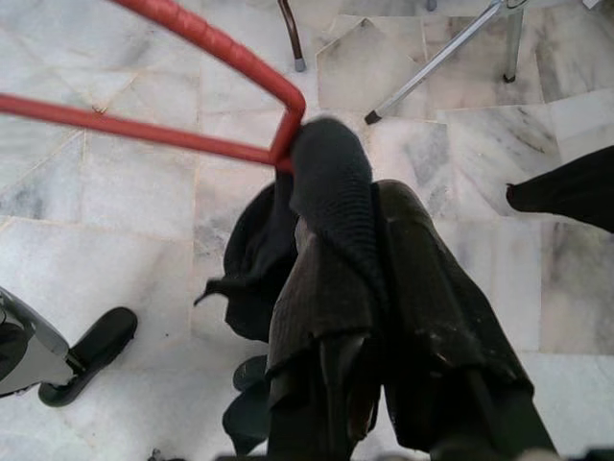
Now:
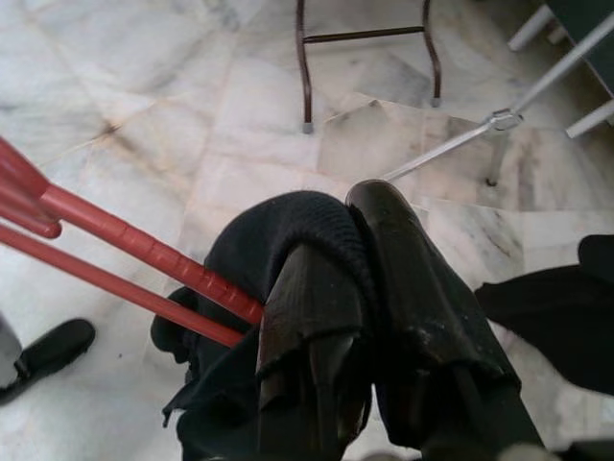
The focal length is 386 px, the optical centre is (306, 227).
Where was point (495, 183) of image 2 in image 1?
[513, 78]
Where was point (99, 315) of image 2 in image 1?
[136, 300]
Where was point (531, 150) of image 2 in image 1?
[546, 33]
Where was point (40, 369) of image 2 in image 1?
[94, 362]
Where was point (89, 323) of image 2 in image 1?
[129, 310]
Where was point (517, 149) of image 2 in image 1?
[531, 35]
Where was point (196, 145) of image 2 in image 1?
[188, 110]
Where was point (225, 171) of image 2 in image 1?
[225, 130]
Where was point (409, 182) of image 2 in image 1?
[418, 98]
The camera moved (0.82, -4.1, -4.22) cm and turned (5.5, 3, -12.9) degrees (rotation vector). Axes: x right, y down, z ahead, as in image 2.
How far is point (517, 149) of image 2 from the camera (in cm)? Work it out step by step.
In image 1: (531, 35)
Lens distortion: small
Corrected for the turn = (531, 35) rotated by (-5.5, -3, 12.9) degrees = (528, 132)
Shift in y = 132 - 149 = -17 px
Pixels from centre = 132 - 227 = -95 px
Depth = (focal length * move down - pixels from centre * move ahead) / shift = (386 * (-4.1) - (-95) * (-4.22)) / (-17) = (-1582.6 - 400.9) / (-17) = -1983.5 / (-17) = 116.7 cm
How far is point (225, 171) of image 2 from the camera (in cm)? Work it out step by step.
In image 1: (225, 130)
Lens distortion: small
Corrected for the turn = (225, 130) rotated by (-5.5, -3, 12.9) degrees = (225, 150)
Shift in y = 150 - 171 = -21 px
Pixels from centre = 150 - 227 = -77 px
Depth = (focal length * move down - pixels from centre * move ahead) / shift = (386 * (-4.1) - (-77) * (-4.22)) / (-21) = (-1582.6 - 324.94) / (-21) = -1907.54 / (-21) = 90.8 cm
